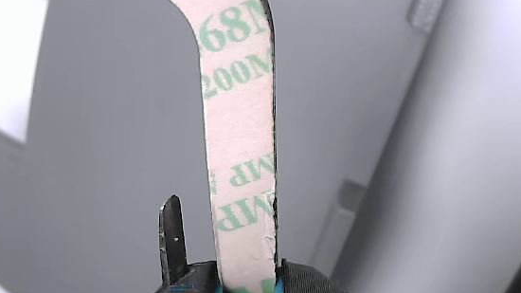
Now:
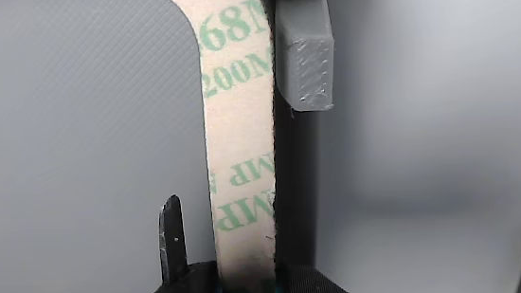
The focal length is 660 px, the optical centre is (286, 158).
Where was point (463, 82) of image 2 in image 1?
[512, 107]
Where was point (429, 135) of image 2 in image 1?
[479, 135]
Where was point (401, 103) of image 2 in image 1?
[467, 105]
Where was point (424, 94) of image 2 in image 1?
[485, 104]
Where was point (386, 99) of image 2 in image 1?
[459, 98]
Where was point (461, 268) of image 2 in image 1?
[468, 254]
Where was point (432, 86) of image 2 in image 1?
[491, 101]
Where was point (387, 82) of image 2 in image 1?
[464, 86]
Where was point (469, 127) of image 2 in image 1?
[507, 141]
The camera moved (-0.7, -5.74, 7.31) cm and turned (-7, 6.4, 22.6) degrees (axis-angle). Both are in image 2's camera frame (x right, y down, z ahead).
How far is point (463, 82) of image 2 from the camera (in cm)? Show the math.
Match in image 1: (512, 107)
Lens distortion: too large to triangulate
Depth ≈ 17.7 cm
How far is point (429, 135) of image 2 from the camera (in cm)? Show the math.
Match in image 1: (479, 135)
Lens distortion: too large to triangulate
Depth ≈ 18.7 cm
